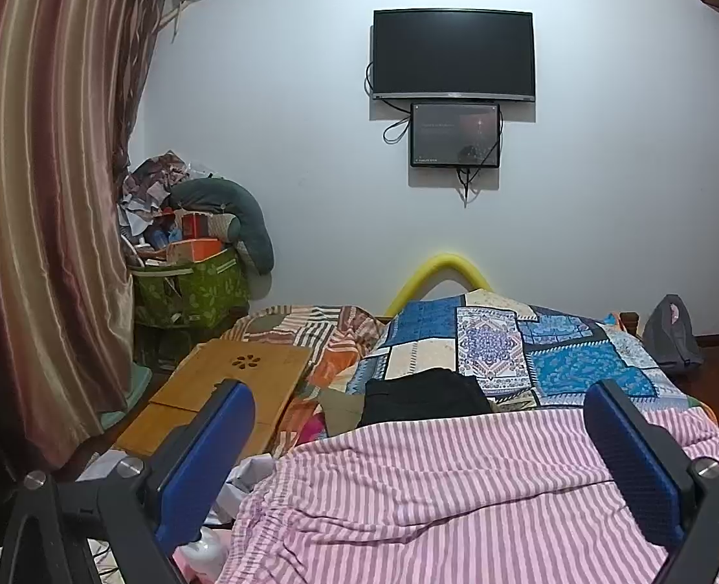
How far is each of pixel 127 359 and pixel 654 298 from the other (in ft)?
8.580

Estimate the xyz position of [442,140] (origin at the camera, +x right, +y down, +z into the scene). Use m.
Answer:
(0.344, -0.648, 1.591)

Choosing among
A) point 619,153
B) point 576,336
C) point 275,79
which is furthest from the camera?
point 275,79

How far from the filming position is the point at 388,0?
148.9cm

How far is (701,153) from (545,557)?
2.103m

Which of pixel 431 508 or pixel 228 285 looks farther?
pixel 228 285

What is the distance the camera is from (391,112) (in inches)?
65.68

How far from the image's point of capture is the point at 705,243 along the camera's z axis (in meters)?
1.511

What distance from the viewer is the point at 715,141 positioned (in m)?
1.325

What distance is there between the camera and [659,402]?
0.599 metres

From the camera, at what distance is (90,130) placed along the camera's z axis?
1404mm

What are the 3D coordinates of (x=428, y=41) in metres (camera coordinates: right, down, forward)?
(0.265, -1.087, 1.465)

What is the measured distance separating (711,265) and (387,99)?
6.396 feet

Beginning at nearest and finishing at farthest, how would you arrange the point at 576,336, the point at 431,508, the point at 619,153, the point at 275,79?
the point at 431,508
the point at 576,336
the point at 619,153
the point at 275,79

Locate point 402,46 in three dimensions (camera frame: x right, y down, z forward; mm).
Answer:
(154, -1071, 1495)

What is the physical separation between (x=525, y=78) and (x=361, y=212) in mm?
975

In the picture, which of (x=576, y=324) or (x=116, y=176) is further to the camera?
(x=116, y=176)

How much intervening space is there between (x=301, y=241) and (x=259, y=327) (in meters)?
0.737

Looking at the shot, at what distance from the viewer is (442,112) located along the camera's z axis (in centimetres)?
155.2

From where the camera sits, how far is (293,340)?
1208 millimetres

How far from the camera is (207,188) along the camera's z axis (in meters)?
1.766

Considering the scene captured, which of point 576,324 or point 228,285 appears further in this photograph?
point 228,285

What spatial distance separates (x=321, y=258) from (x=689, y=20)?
2.370 metres
